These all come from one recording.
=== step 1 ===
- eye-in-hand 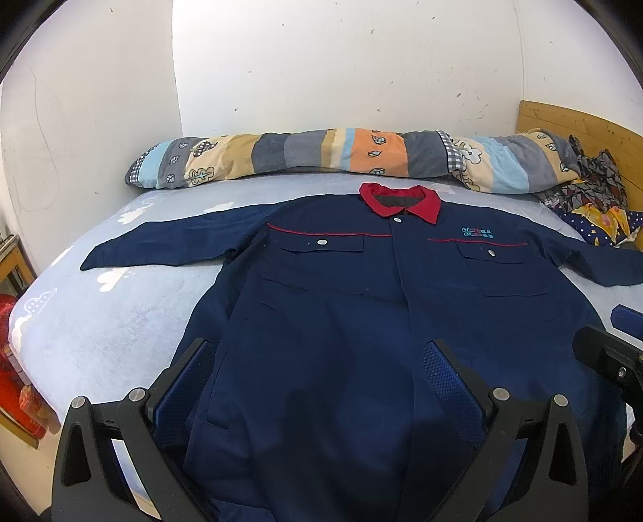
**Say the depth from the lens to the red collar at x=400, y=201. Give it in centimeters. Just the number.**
51.6

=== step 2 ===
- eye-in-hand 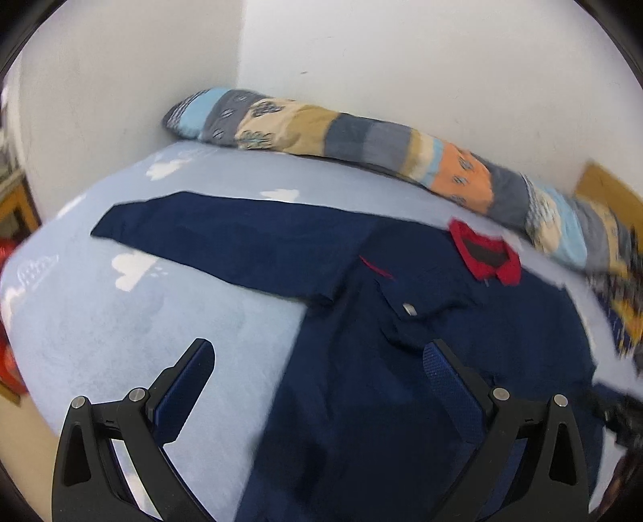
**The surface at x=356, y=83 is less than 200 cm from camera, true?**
yes

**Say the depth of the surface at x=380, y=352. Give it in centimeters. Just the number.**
24.4

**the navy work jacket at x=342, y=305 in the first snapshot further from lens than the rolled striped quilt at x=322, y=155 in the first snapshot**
no

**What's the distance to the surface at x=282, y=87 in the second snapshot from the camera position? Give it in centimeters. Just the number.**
97.3

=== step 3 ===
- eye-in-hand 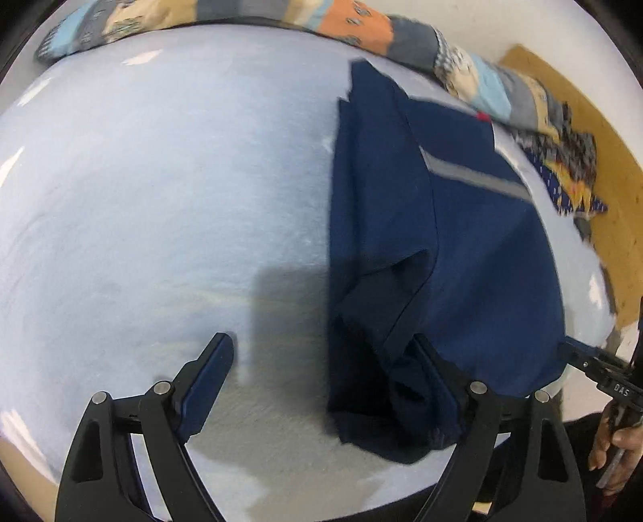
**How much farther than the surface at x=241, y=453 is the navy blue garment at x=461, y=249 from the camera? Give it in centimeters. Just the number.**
4.6

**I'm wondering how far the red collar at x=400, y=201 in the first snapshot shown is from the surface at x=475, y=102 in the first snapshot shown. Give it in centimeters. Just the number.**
107.2

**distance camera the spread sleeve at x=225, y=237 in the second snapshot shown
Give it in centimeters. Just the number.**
35.2

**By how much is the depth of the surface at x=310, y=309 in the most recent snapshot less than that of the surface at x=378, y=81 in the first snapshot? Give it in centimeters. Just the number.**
80.9

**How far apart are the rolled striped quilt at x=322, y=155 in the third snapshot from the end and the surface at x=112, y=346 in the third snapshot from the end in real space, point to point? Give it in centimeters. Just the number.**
71.1

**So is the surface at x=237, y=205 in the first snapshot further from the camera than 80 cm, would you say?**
no

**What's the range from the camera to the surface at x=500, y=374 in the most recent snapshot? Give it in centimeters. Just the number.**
12.1

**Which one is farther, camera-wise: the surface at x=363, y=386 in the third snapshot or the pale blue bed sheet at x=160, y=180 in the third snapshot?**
pale blue bed sheet at x=160, y=180 in the third snapshot

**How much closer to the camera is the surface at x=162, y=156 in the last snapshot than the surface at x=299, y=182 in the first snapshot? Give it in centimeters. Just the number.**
54.6

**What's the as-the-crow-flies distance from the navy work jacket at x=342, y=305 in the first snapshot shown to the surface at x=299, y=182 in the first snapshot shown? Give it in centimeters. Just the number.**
52.5

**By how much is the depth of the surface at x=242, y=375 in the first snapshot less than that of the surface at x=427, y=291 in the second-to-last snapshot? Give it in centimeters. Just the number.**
12.7

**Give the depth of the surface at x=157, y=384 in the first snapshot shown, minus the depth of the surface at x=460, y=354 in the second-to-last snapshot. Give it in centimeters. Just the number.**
-18.7

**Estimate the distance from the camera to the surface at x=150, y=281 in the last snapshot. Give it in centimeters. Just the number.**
11.4

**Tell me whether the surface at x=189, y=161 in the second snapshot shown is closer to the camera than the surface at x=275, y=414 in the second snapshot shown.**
no

